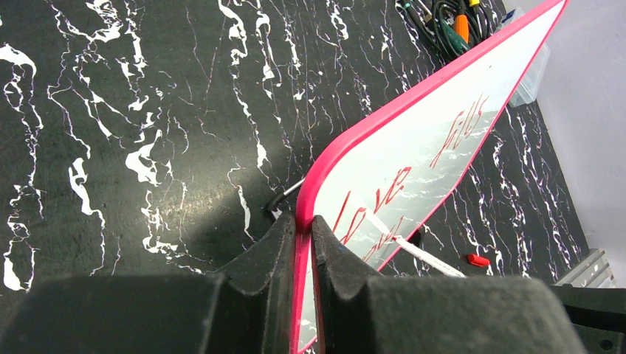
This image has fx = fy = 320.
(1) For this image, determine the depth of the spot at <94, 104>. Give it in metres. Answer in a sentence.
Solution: In camera coordinates, the spot at <94, 104> has a depth of 0.298 metres.
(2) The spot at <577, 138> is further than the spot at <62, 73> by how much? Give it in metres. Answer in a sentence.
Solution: The extra depth of the spot at <577, 138> over the spot at <62, 73> is 0.428 metres.
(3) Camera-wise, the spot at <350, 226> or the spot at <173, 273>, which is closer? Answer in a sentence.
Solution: Depth-wise, of the spot at <350, 226> and the spot at <173, 273>, the nearer is the spot at <350, 226>.
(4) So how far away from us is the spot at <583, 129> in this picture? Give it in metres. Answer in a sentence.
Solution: Measured from the camera, the spot at <583, 129> is 0.709 metres away.
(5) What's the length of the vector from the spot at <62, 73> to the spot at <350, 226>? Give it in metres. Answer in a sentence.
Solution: The Euclidean distance from the spot at <62, 73> to the spot at <350, 226> measures 0.299 metres.
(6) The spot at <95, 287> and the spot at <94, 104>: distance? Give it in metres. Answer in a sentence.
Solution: Going straight from the spot at <95, 287> to the spot at <94, 104> covers 0.332 metres.
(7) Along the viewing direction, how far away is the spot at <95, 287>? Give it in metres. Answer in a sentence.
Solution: The spot at <95, 287> is at a depth of 0.032 metres.
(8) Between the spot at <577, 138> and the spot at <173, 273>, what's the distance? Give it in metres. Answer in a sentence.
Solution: The distance of the spot at <577, 138> from the spot at <173, 273> is about 0.874 metres.
